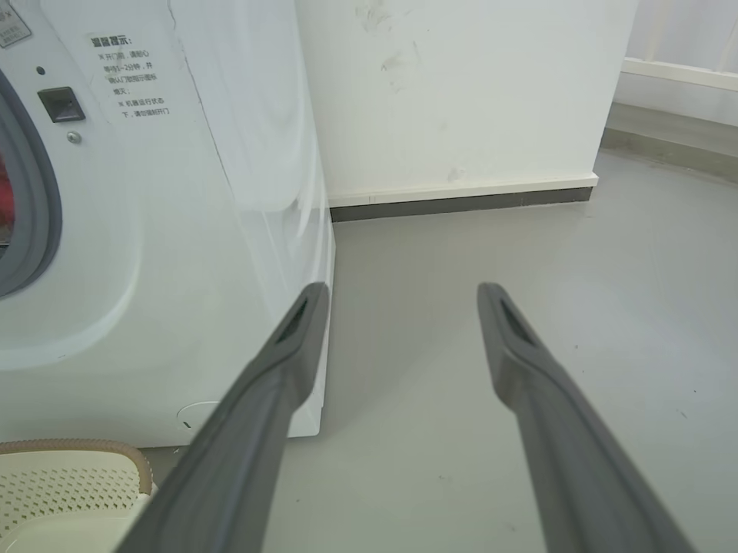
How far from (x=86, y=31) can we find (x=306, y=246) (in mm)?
373

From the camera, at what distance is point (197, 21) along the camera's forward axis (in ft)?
0.830

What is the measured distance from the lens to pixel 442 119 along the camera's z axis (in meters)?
0.840

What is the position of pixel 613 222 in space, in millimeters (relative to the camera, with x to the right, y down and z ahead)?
(610, -136, 902)

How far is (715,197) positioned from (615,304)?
1.915 feet

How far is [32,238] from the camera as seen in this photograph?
0.337m

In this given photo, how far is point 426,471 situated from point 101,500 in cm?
42.7

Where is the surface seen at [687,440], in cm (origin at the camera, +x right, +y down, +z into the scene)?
(45.9, 23.8, 50.4)

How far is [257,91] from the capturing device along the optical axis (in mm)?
381

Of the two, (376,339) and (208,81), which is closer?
(208,81)

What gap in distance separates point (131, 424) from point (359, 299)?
1.413ft

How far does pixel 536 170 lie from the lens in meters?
0.916

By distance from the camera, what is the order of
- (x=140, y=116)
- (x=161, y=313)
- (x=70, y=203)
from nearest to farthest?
1. (x=140, y=116)
2. (x=70, y=203)
3. (x=161, y=313)

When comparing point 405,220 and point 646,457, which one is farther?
point 405,220

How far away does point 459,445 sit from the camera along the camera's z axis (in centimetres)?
54.5

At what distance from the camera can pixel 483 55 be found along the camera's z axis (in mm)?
752

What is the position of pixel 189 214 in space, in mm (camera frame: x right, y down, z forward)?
(-139, -48, 304)

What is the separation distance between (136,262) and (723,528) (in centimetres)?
72.2

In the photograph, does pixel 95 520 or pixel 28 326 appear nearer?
pixel 28 326

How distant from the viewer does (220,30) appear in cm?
29.3

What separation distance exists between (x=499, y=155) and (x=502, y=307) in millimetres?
894

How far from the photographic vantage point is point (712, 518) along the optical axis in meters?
0.430

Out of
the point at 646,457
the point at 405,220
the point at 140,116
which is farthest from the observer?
the point at 405,220
